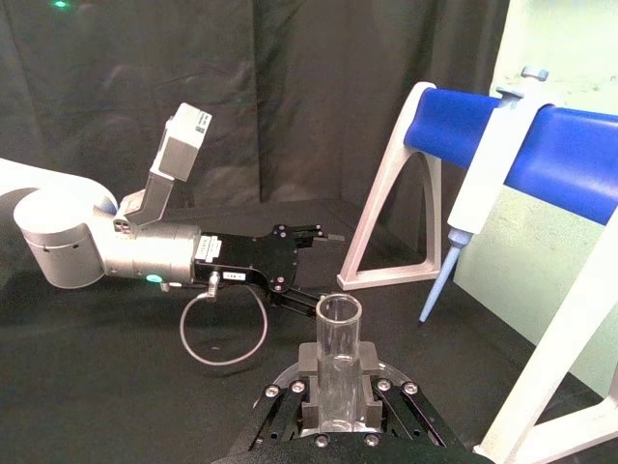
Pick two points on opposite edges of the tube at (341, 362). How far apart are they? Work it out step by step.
Actual size ≈ 1.5 cm
Edge pixels: (318, 362), (359, 362)
Size in pixels = 359 - 318 = 41 px
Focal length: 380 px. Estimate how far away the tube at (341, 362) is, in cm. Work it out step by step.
Depth = focal length * actual size / size in pixels = 380 * 1.5 / 41 = 13.9 cm
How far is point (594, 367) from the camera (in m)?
0.68
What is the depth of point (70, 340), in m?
0.41
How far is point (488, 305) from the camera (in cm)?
90.7
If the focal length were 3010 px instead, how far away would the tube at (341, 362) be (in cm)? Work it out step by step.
Depth = focal length * actual size / size in pixels = 3010 * 1.5 / 41 = 110.1 cm
